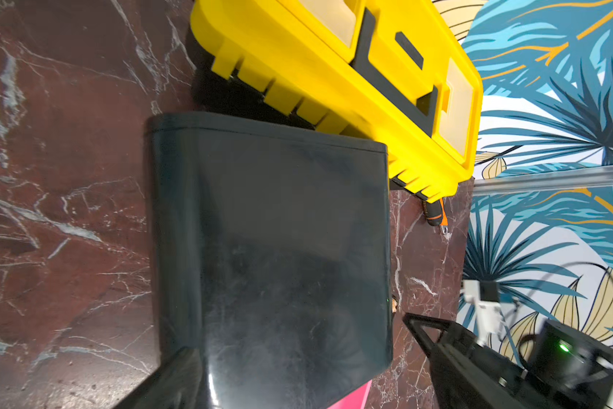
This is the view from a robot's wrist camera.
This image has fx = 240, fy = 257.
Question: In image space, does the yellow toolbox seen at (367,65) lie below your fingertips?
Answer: no

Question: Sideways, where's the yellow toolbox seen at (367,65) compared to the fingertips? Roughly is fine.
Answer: right 0.05 m

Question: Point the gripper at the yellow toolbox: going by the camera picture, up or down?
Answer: up

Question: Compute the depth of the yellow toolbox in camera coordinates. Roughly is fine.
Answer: about 0.21 m

